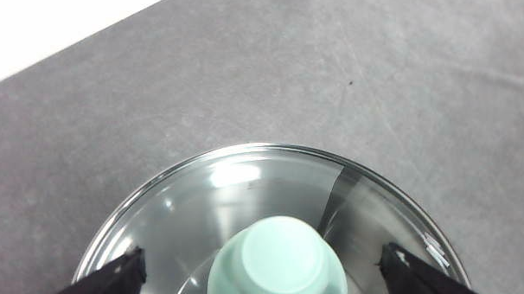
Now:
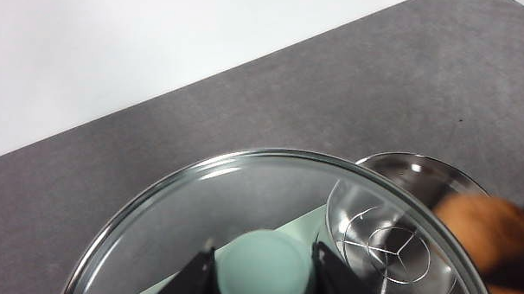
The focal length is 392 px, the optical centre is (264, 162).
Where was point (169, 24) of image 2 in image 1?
out of view
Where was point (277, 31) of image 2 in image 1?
[82, 6]
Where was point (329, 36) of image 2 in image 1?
[166, 5]
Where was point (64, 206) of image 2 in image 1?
out of view
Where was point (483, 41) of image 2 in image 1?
out of view
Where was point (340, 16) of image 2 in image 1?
out of view
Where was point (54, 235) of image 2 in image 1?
out of view
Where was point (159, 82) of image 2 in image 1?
out of view
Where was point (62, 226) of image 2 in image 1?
out of view
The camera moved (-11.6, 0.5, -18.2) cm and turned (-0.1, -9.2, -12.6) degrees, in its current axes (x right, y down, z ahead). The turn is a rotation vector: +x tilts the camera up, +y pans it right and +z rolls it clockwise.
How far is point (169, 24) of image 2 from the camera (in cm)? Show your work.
Same point in image 1: out of view, so can't triangulate
Depth by eye ~ 54.6 cm
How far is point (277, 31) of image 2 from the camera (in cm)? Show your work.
Same point in image 1: (82, 6)
Lens distortion: small
Without the rotation = (82, 6) rotated by (0.1, 9.2, 12.6) degrees = (189, -14)
Disparity in x = 189 - 277 = -88 px
Pixels from centre = 189 - 264 = -75 px
Depth = (focal length * move right - pixels from centre * move ahead) / disparity = (392 * (-11.6) - (-75) * (-18.2)) / (-88) = (-4547.2 - 1365) / (-88) = -5912.2 / (-88) = 67.2 cm
